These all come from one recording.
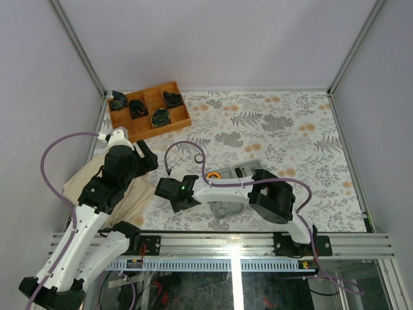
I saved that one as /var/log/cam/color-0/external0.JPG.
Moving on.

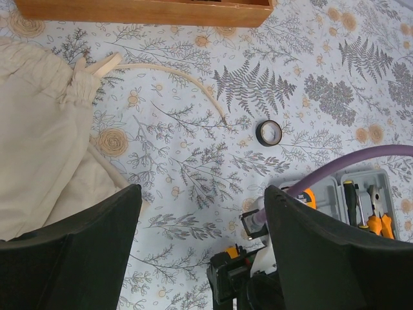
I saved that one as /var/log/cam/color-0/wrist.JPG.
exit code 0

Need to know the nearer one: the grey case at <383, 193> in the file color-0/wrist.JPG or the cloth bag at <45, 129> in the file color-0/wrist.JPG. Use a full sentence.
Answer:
Depth-wise, of the grey case at <383, 193> in the file color-0/wrist.JPG and the cloth bag at <45, 129> in the file color-0/wrist.JPG, the nearer is the cloth bag.
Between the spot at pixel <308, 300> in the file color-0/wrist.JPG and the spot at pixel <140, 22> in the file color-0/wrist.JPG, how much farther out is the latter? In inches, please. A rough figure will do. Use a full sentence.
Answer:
The depth of the spot at pixel <140, 22> in the file color-0/wrist.JPG minus the depth of the spot at pixel <308, 300> in the file color-0/wrist.JPG comes out to 11 inches.
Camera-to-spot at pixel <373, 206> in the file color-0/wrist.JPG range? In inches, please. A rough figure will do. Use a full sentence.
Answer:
Seen from the camera, the spot at pixel <373, 206> in the file color-0/wrist.JPG lies at a depth of 18 inches.
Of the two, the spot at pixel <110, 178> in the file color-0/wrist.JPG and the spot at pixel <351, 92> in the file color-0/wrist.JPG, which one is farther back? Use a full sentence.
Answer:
Measured from the camera, the farther of the spot at pixel <110, 178> in the file color-0/wrist.JPG and the spot at pixel <351, 92> in the file color-0/wrist.JPG is the spot at pixel <351, 92> in the file color-0/wrist.JPG.
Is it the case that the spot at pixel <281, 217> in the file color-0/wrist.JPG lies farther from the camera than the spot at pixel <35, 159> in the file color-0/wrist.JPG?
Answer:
no
